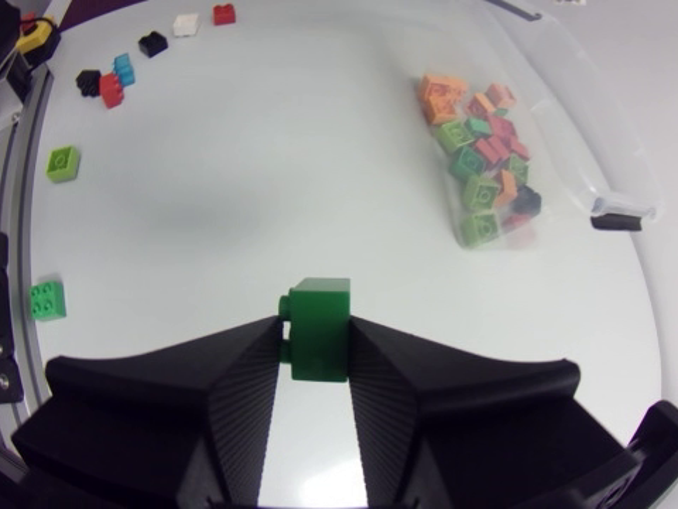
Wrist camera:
From this vantage point, how far off is the spot at pixel x=318, y=96? Use a full sentence.

Along the camera's viewing axis, the spot at pixel x=318, y=96 is 34.1 centimeters out.

which is nearer, the spot at pixel x=100, y=299 or the spot at pixel x=226, y=132
Use a full sentence.

In this photo, of the spot at pixel x=100, y=299 and the spot at pixel x=226, y=132, the one closer to the camera is the spot at pixel x=100, y=299.

What depth would a depth sensor at the camera report for the spot at pixel x=216, y=126? Use a full sentence.

From the lens, the spot at pixel x=216, y=126 is about 30.1 centimeters away.

Does the spot at pixel x=393, y=255 fall at a range of less than 40 centimeters from the camera?

yes

Report the depth value at the spot at pixel x=384, y=12. Use a full sentence.

As far as I can tell, the spot at pixel x=384, y=12 is 44.4 centimeters from the camera.

distance from camera to the spot at pixel x=413, y=136? Use a full sentence.

As far as I can tell, the spot at pixel x=413, y=136 is 35.1 centimeters from the camera.

distance the spot at pixel x=318, y=96 and the spot at pixel x=100, y=299
Use a full sentence.

The straight-line distance between the spot at pixel x=318, y=96 and the spot at pixel x=100, y=299 is 31.4 centimeters.

How far is the spot at pixel x=226, y=132 from the spot at pixel x=393, y=255? Use a full sentence.

The 3D distance between the spot at pixel x=226, y=132 and the spot at pixel x=393, y=255 comes to 20.9 centimeters.

